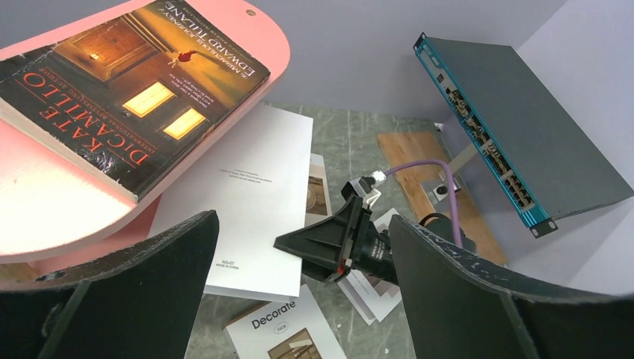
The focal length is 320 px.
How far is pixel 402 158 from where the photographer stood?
3.008ft

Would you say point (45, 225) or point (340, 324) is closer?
point (45, 225)

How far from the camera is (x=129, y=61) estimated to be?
0.28 m

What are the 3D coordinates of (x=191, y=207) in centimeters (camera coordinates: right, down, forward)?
(-14.6, 3.0, 37.7)

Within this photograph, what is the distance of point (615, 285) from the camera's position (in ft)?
2.23

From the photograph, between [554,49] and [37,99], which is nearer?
[37,99]

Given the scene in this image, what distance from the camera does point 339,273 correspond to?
40.3 cm

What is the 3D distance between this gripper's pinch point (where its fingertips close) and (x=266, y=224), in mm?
258

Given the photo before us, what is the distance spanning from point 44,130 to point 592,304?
11.43 inches

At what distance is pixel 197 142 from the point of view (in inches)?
10.86

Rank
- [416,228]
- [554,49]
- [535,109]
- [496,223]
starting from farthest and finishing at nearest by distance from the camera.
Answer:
[496,223], [554,49], [535,109], [416,228]

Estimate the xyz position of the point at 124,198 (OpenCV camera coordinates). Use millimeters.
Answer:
(-143, 13, 239)

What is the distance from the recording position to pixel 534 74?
0.77m

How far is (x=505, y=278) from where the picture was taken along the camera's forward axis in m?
0.08

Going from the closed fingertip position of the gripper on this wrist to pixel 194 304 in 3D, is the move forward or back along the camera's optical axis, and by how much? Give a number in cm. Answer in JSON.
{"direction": "back", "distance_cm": 2.7}

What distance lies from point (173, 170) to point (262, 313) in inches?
13.96

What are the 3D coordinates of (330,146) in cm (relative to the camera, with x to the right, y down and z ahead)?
(3.9, -9.3, 85.6)

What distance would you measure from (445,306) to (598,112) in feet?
2.87

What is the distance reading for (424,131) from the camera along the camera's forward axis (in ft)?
3.37

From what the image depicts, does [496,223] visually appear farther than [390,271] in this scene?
Yes

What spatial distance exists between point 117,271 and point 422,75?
94.7cm

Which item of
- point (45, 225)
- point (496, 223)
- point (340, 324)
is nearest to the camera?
point (45, 225)

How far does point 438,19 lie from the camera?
747 mm

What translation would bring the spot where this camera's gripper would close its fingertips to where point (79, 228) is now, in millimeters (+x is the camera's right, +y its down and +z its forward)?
(-157, 15, 70)

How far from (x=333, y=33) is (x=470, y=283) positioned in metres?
0.74

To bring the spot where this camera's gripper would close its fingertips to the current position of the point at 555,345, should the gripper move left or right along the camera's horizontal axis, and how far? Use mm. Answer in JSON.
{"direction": "right", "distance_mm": 45}

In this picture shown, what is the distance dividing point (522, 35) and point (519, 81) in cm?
21.1
